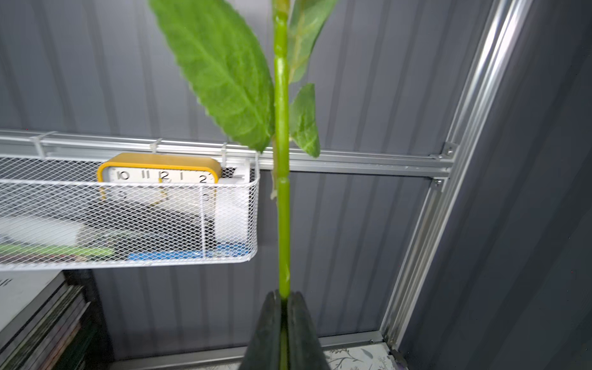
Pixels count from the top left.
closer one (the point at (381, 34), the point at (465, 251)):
the point at (381, 34)
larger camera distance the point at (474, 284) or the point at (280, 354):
the point at (474, 284)
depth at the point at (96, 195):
240mm
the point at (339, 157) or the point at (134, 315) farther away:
the point at (134, 315)
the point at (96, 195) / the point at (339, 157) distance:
342mm
